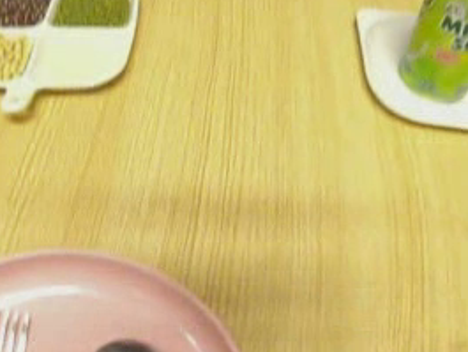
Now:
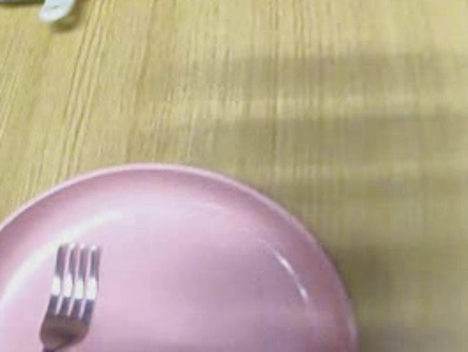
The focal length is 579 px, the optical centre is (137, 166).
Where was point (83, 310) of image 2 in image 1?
out of view
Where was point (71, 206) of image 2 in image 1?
[9, 278]
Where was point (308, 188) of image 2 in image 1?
[218, 286]
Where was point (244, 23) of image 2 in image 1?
[179, 137]
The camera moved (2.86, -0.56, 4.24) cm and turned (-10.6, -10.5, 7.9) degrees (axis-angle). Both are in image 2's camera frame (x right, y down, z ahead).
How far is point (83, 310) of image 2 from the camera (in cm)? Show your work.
Same point in image 1: out of view, so can't triangulate
Depth by eye ≈ 28.8 cm
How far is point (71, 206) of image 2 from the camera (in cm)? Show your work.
Same point in image 1: (9, 278)
Lens distortion: too large to triangulate
Depth by eye ≈ 30.2 cm
